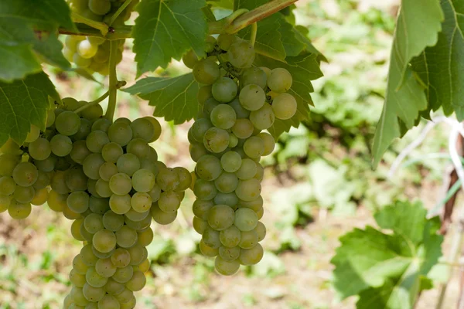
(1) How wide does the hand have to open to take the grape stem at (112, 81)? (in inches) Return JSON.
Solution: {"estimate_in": 0.2}
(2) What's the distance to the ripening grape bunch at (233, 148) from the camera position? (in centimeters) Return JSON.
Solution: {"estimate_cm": 49.8}
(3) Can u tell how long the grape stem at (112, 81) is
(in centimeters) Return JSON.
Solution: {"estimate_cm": 5.1}
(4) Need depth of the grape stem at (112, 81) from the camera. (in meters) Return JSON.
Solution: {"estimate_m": 0.544}
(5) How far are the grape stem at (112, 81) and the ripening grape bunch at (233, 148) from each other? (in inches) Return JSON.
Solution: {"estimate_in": 3.9}
